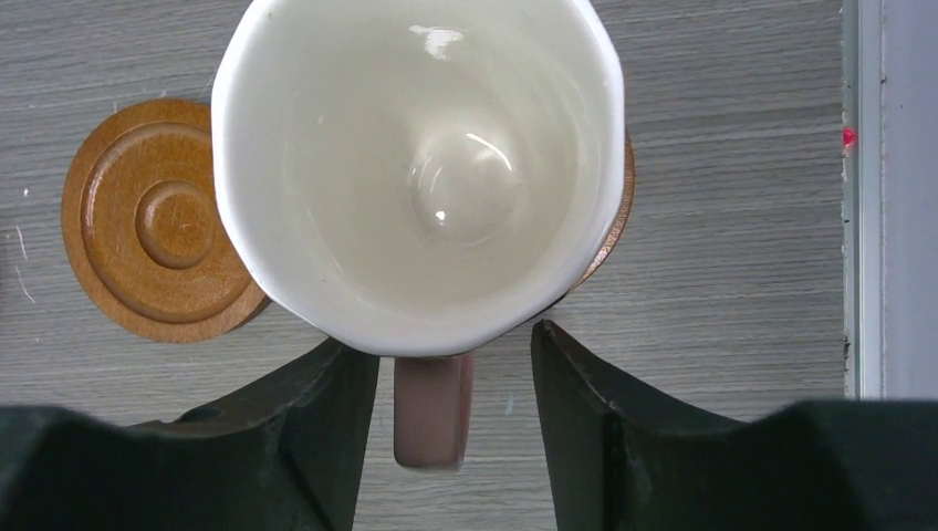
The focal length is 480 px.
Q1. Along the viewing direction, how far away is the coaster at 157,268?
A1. 21.9 cm.

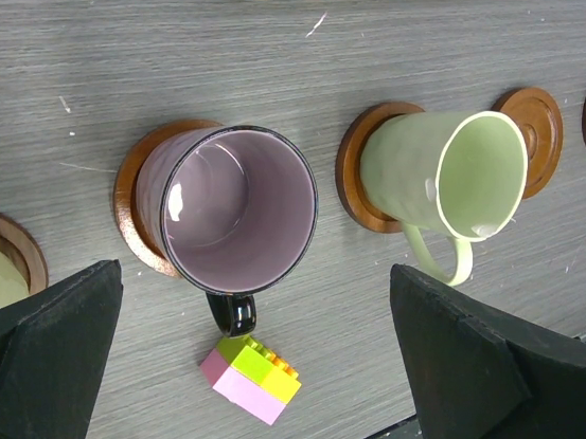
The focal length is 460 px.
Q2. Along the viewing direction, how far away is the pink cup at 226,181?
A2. 32.8 cm.

